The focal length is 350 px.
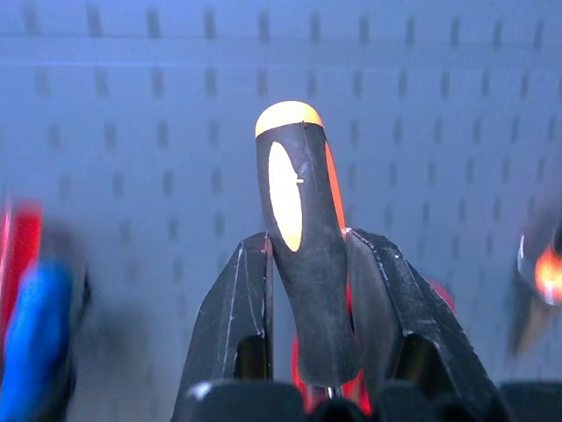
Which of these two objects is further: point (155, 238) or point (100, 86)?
point (155, 238)

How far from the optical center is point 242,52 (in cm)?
17.7

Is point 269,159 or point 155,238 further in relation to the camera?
point 155,238

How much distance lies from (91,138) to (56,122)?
0.02 meters

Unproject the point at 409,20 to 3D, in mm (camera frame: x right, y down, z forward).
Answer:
(70, -104, 183)

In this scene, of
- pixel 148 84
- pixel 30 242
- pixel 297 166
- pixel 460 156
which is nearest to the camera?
pixel 297 166

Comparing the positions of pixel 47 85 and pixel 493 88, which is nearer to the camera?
pixel 47 85

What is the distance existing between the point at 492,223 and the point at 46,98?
276 millimetres

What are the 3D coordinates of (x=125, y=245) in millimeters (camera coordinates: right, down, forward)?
(-89, 18, 200)

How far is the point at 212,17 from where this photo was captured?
168mm

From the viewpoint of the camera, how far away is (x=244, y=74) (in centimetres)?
18.0

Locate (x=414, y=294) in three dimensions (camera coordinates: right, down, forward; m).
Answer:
(0.028, 0.017, 0.071)

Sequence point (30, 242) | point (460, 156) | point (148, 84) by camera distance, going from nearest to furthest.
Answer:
point (30, 242) < point (148, 84) < point (460, 156)

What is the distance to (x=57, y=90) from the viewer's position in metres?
0.17

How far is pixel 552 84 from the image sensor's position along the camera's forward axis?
0.21 meters

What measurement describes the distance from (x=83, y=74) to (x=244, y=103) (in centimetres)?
8.0

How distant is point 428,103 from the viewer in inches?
7.87

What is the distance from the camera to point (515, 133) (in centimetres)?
21.5

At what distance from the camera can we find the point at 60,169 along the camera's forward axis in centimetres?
18.1

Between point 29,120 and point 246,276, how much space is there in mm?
164

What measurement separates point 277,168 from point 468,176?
6.66 inches

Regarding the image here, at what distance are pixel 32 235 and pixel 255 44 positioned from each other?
0.14 metres

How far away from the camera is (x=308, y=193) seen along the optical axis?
3.91 inches
